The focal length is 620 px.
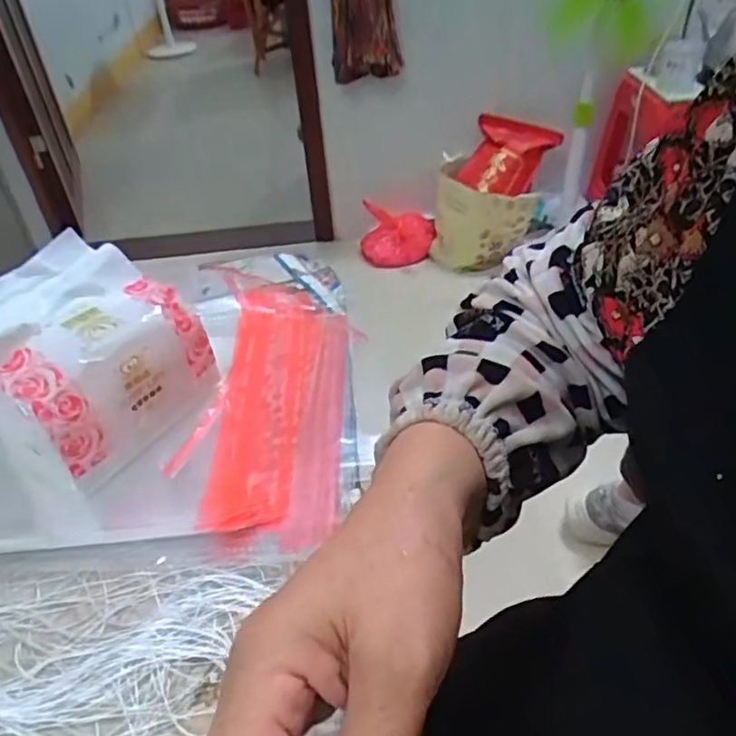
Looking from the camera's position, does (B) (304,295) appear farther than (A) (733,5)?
No

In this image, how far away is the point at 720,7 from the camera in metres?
1.82

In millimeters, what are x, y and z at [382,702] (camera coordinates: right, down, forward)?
(4, 92, 171)

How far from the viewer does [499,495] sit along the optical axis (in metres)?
0.27

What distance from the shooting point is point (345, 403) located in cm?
46.5

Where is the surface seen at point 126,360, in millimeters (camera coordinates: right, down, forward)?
(-155, -5, 400)

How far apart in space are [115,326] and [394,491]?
0.26 m

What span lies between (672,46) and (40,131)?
6.758 ft

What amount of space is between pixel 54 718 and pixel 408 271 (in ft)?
6.11

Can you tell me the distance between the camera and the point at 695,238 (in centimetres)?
23.7

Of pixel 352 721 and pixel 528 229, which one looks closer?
pixel 352 721

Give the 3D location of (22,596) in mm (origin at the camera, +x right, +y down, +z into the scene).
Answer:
(-201, 133, 363)

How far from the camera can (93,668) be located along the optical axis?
32.4 centimetres

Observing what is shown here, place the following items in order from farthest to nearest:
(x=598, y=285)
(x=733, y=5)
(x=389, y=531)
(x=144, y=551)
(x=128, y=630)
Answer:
(x=733, y=5) → (x=144, y=551) → (x=128, y=630) → (x=598, y=285) → (x=389, y=531)

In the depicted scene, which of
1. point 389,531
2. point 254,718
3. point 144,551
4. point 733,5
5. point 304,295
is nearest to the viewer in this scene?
point 254,718

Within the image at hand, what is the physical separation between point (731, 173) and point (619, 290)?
69 millimetres

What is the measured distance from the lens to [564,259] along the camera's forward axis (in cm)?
33.4

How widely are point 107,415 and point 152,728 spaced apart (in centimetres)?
18.4

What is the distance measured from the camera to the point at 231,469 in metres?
0.42

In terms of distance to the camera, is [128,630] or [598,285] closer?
[598,285]

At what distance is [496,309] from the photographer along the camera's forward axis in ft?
1.11

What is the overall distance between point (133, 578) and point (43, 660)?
2.29 inches

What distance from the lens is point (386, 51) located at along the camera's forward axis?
6.839ft
